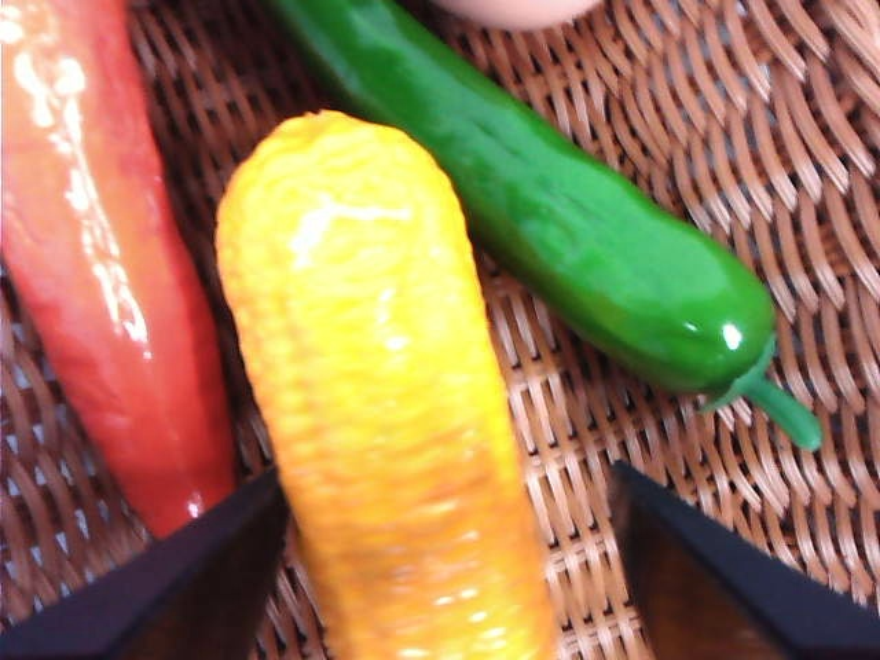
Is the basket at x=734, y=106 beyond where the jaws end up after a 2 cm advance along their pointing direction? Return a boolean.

True

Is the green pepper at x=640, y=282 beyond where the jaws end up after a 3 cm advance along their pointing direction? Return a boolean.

False

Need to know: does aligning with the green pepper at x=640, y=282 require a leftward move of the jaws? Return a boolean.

False

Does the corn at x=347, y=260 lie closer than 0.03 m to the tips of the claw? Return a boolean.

False

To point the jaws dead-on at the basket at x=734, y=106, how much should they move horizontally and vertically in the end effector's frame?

Right 61 mm / up 69 mm.

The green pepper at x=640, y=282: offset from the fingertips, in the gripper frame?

Right 37 mm / up 36 mm / forward 17 mm.

